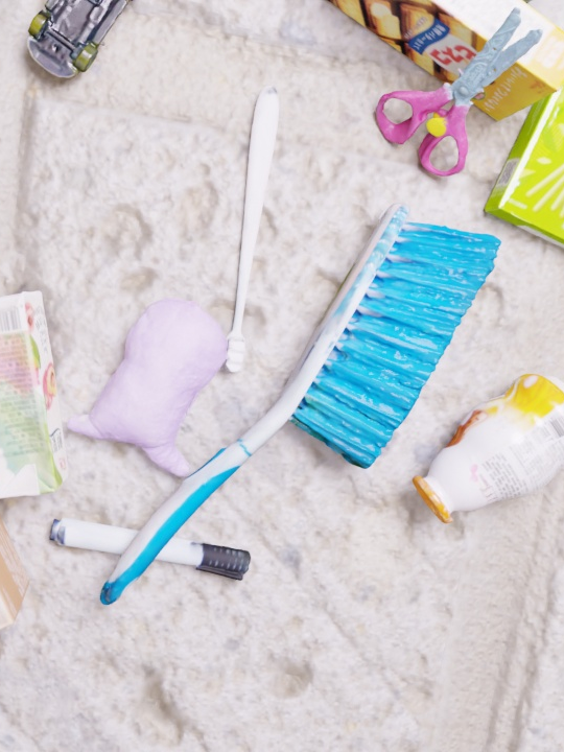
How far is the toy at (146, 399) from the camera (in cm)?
59.8
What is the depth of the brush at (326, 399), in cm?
59.2
